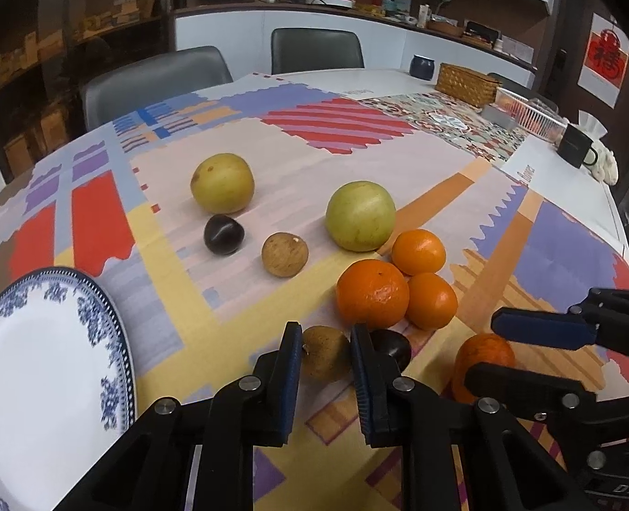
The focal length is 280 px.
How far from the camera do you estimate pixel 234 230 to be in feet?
0.59

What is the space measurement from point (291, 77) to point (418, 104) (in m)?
0.30

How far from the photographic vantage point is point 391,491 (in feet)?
0.31

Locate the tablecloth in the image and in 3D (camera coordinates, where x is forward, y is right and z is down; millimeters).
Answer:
[559, 242], at (230, 276, -17)

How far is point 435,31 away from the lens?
51.24 inches

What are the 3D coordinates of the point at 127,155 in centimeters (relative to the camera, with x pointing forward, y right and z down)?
(29.8, -25.0, -13.4)

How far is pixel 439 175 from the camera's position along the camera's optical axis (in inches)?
11.36

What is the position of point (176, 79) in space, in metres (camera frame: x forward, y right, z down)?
(0.499, -0.322, -0.406)

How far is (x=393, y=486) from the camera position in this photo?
95 millimetres

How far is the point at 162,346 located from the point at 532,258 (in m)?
0.30

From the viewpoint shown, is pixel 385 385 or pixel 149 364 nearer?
pixel 385 385

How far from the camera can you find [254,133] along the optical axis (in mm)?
331

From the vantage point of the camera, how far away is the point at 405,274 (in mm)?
179

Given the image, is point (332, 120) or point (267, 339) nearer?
point (267, 339)

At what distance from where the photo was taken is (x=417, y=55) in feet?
2.49

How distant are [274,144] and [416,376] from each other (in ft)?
0.92

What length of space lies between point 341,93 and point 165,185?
413 millimetres

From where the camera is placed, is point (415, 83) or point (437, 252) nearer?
point (437, 252)
